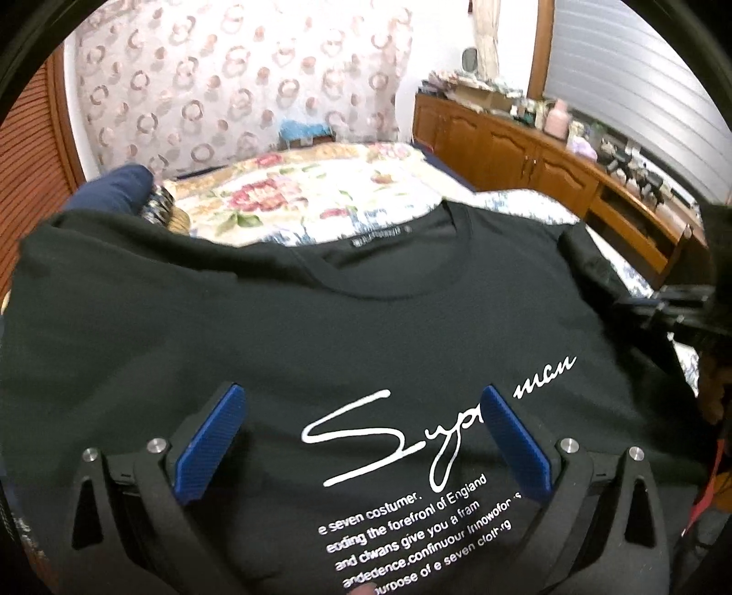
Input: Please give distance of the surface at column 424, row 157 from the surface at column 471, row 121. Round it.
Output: 57 cm.
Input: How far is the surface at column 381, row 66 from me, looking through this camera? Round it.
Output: 142 cm.
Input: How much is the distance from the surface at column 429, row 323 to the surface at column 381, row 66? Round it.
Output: 205 cm.
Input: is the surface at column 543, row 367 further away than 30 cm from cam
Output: No.
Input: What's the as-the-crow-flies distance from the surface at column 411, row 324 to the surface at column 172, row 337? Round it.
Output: 15 cm.
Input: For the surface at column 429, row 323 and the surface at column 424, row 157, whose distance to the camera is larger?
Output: The surface at column 424, row 157.
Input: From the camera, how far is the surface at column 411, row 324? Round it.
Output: 19 cm.
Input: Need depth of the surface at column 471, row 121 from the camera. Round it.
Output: 136 cm.
